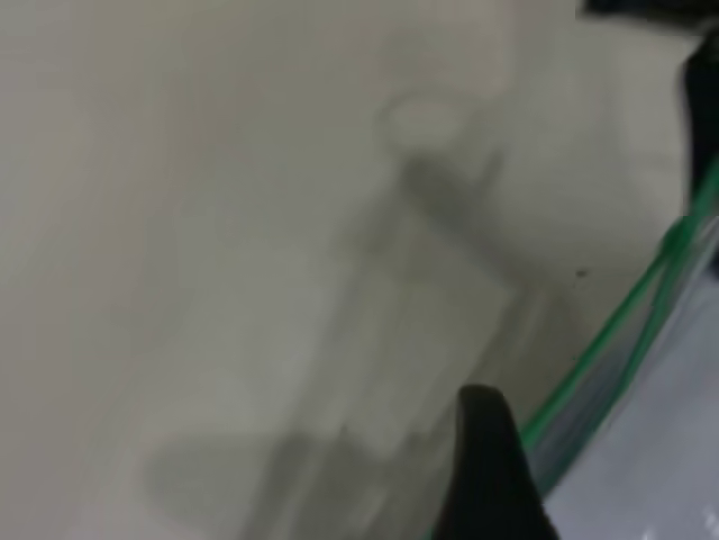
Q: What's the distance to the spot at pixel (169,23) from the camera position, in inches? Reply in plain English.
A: The distance from the camera to the spot at pixel (169,23) is 14.3 inches.
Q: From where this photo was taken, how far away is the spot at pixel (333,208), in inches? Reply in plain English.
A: From the viewpoint of this photo, the spot at pixel (333,208) is 13.6 inches away.
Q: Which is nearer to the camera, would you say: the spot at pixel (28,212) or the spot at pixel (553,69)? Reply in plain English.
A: Between the spot at pixel (553,69) and the spot at pixel (28,212), the nearer to the camera turns out to be the spot at pixel (28,212).
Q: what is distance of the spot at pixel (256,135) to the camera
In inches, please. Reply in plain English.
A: Along the camera's viewing axis, the spot at pixel (256,135) is 13.9 inches out.
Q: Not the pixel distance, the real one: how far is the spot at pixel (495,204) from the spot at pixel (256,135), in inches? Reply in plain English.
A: The straight-line distance between the spot at pixel (495,204) and the spot at pixel (256,135) is 5.0 inches.
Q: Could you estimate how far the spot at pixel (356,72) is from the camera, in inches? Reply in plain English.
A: The distance between the camera and the spot at pixel (356,72) comes out to 14.5 inches.
